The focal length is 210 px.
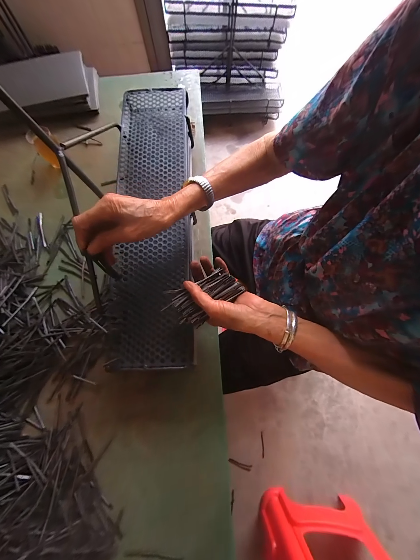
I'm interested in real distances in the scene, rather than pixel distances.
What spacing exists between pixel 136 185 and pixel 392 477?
1.446m

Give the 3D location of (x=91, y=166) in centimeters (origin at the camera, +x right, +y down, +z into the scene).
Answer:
(-31.3, -29.9, 54.5)

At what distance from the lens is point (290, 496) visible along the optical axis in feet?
2.715

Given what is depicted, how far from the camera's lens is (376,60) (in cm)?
17.6

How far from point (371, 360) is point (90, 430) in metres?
0.489

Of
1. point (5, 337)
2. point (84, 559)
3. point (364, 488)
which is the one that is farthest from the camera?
point (364, 488)

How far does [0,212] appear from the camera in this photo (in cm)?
51.8

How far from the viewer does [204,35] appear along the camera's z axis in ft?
3.851

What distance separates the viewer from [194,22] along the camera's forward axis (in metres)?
1.133

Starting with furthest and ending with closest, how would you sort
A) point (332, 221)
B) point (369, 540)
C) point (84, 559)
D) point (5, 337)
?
point (369, 540), point (5, 337), point (84, 559), point (332, 221)

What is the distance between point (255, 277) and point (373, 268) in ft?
1.004

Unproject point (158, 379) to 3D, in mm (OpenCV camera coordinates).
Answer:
(-104, 199, 417)

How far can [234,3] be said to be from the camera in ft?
3.407

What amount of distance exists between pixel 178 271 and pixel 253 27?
152.6cm

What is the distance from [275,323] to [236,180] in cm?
24.6

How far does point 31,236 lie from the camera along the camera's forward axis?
49.9cm

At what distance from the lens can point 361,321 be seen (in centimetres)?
24.8

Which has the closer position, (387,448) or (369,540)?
(369,540)

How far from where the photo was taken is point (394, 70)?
0.170 metres

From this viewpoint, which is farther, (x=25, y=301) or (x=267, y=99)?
(x=267, y=99)

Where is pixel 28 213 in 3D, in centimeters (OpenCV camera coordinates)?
(-45.1, -16.6, 51.7)

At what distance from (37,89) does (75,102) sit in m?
0.120

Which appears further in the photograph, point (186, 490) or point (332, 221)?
point (186, 490)
